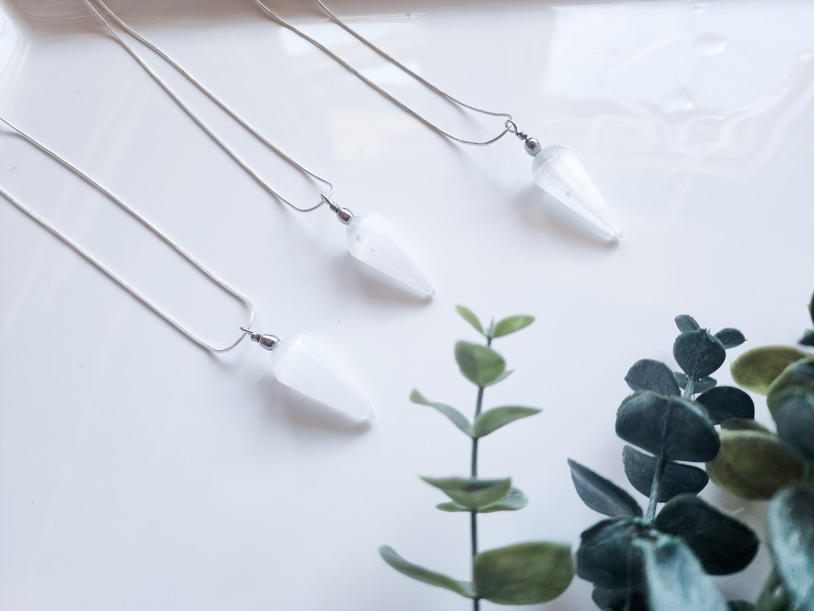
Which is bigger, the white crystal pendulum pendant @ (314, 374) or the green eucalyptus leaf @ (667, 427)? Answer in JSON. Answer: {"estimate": "white crystal pendulum pendant"}
